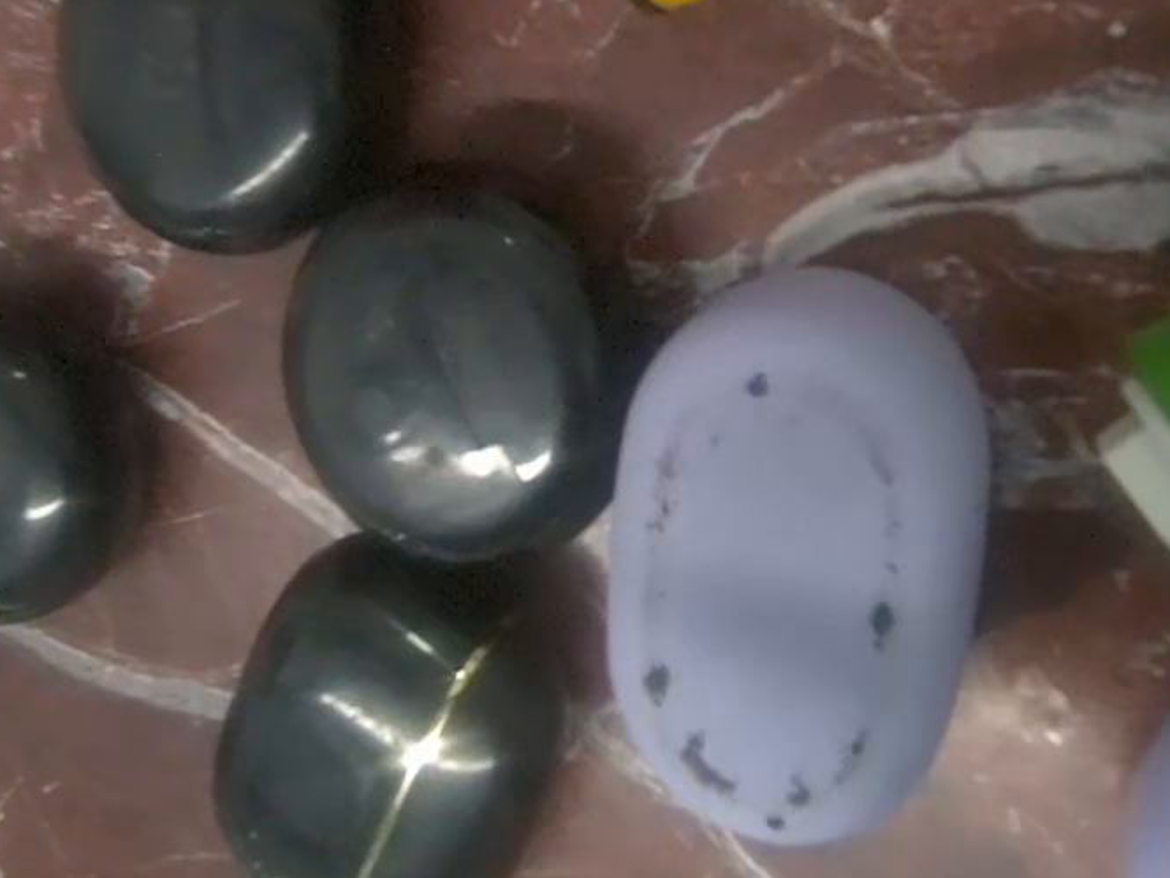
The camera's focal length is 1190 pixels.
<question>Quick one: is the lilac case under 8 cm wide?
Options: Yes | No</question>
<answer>Yes</answer>
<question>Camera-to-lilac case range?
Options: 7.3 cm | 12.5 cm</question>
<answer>12.5 cm</answer>
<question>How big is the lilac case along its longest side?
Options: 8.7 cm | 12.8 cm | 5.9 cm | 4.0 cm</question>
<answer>5.9 cm</answer>
